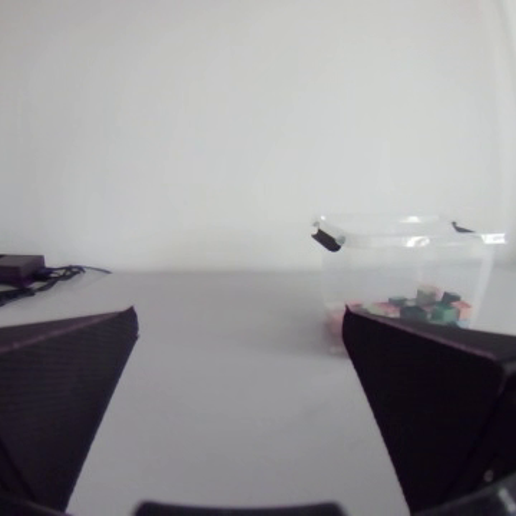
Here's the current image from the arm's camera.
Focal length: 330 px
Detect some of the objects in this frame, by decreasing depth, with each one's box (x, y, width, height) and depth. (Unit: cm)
small colored block: [430, 304, 29, 20]; 40.1 cm
small colored block: [416, 288, 21, 17]; 38.6 cm
clear plastic bin: [312, 215, 194, 119]; 37.1 cm

